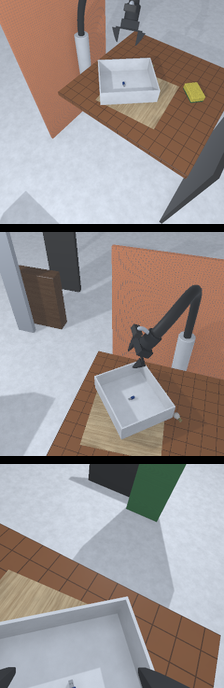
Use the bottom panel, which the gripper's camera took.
straight-line distance point 32,650 to the bin seen at 61,652 = 5.6 centimeters.
nearer of point 32,650 and point 16,590 = Point 32,650.
farther object (the bin seen at 61,652 | point 178,476) = Point 178,476.
